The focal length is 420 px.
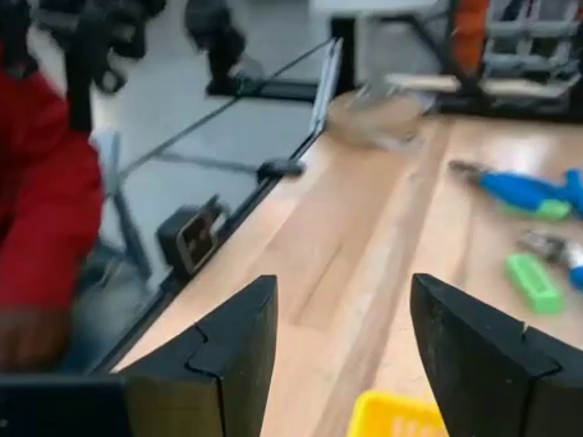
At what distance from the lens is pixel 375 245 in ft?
1.31

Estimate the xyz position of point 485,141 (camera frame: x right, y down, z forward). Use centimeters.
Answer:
(26.3, -10.5, 55.3)

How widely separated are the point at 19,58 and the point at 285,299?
16.08 inches

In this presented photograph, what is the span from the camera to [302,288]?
1.187ft

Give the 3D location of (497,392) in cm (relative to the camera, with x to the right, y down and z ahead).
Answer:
(3.4, 2.8, 6.6)

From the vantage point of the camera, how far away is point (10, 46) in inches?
18.26

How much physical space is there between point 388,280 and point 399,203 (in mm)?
123

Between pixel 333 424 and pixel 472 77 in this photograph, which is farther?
pixel 472 77

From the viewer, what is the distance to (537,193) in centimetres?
40.7

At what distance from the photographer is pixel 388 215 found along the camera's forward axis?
438mm

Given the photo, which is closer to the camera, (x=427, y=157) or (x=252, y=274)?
(x=252, y=274)

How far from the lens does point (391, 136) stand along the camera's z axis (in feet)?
1.83

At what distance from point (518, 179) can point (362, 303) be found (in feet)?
0.76

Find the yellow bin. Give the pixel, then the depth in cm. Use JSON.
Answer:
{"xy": [394, 426], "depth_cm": 21.4}

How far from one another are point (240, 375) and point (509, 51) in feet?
7.88

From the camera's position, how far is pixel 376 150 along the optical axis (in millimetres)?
561

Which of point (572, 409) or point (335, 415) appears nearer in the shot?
point (572, 409)

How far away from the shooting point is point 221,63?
75.4 cm
